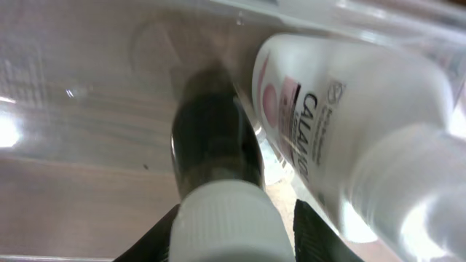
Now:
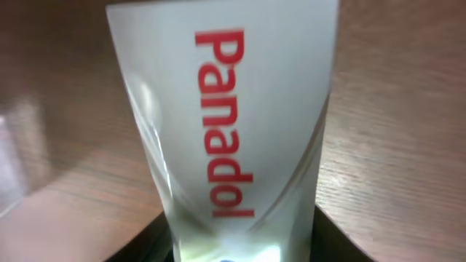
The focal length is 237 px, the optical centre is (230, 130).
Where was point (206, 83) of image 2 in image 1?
out of view
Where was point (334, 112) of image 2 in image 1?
out of view
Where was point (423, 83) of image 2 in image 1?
out of view
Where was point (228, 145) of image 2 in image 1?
out of view
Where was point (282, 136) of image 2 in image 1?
out of view
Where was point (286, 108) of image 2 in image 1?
out of view
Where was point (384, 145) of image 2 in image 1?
out of view
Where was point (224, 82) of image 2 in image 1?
out of view
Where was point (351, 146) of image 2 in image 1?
out of view
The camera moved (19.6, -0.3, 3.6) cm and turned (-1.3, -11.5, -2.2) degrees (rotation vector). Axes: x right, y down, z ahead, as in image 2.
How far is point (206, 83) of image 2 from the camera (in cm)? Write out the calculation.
In image 1: out of view, so can't triangulate
Depth ≈ 5.9 cm
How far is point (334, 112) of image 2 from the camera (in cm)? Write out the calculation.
In image 1: out of view, so can't triangulate
Depth ≈ 10.1 cm
